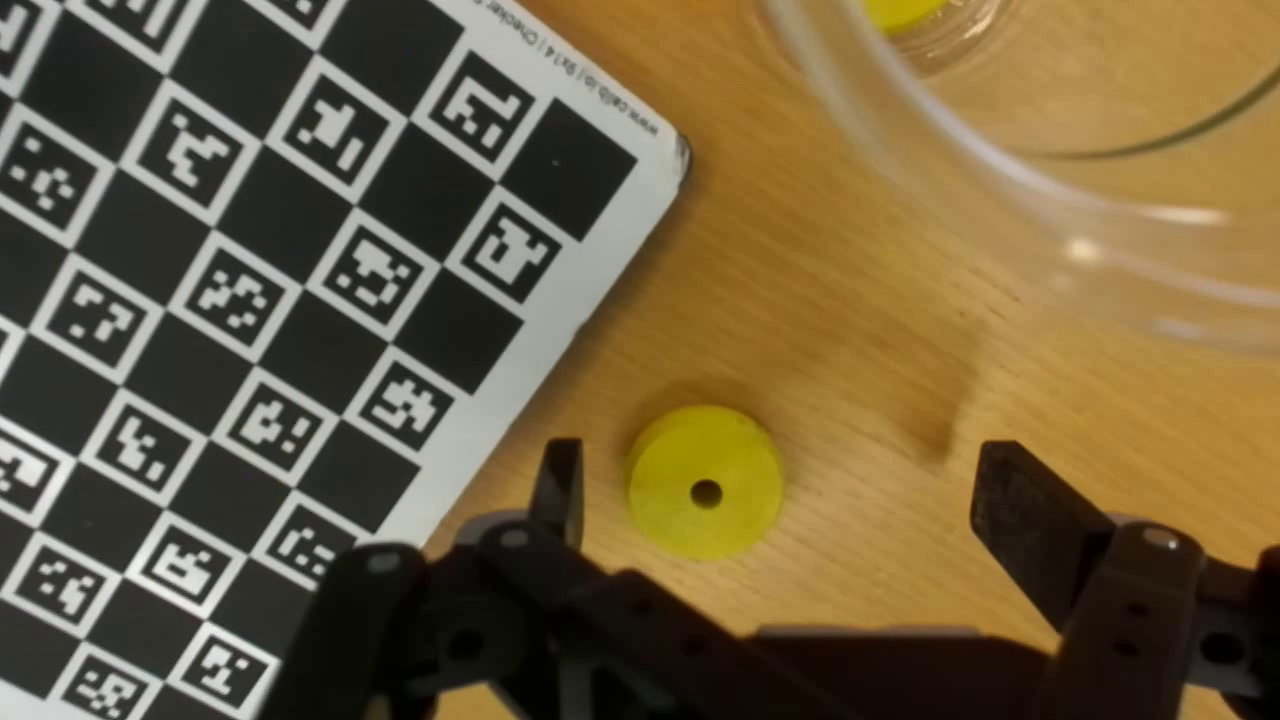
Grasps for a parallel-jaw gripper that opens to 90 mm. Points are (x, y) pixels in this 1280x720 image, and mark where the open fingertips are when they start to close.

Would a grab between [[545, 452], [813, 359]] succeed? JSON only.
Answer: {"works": false, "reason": "slips"}

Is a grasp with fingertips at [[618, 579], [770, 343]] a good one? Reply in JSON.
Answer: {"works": true}

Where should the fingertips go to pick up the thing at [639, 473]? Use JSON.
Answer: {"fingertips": [[582, 497], [826, 457]]}

